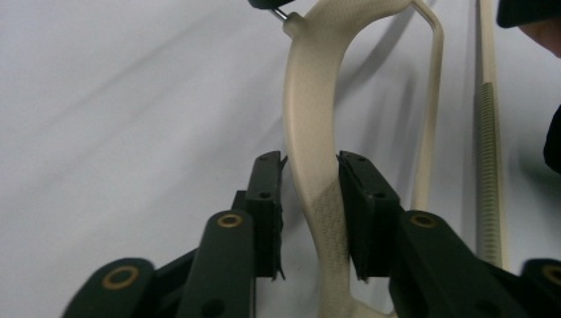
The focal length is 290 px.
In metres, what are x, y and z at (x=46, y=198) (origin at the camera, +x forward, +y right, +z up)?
(0.098, -0.081, -0.013)

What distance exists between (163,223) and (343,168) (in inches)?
2.62

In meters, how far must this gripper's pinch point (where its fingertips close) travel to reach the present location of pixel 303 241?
0.03

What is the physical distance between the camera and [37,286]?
88 mm

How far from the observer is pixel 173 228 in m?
0.10

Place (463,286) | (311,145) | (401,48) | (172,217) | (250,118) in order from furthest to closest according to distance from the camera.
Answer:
1. (401,48)
2. (250,118)
3. (172,217)
4. (311,145)
5. (463,286)

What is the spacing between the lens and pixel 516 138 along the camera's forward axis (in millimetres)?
166

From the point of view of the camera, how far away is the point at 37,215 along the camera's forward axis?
0.10 metres

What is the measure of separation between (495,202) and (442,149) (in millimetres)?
34

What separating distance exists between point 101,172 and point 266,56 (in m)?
0.09

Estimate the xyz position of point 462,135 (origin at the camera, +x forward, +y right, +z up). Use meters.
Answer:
(0.156, 0.099, 0.013)

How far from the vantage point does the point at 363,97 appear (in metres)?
0.15

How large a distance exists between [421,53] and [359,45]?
0.04 meters

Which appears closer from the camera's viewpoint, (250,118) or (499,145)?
(250,118)

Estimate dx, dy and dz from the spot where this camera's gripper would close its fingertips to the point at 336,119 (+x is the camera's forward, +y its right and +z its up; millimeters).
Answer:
(28, 18, 27)

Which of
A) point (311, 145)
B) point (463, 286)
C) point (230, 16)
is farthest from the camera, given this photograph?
point (230, 16)

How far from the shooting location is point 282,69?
0.479 ft

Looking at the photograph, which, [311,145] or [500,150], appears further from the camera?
[500,150]

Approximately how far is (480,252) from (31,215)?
16.6cm

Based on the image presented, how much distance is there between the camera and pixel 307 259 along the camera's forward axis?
0.358ft

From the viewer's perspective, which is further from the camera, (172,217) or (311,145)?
(172,217)

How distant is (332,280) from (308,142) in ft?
0.13

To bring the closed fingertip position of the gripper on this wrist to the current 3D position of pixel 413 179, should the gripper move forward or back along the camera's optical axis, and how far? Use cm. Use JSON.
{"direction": "forward", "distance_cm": 2.3}

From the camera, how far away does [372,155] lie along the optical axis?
0.449 ft

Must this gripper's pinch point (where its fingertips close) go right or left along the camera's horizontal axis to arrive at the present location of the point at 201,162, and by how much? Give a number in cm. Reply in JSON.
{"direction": "left", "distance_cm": 4.2}

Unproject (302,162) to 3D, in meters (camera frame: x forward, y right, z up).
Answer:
(0.081, 0.006, -0.001)

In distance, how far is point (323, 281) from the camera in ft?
0.27
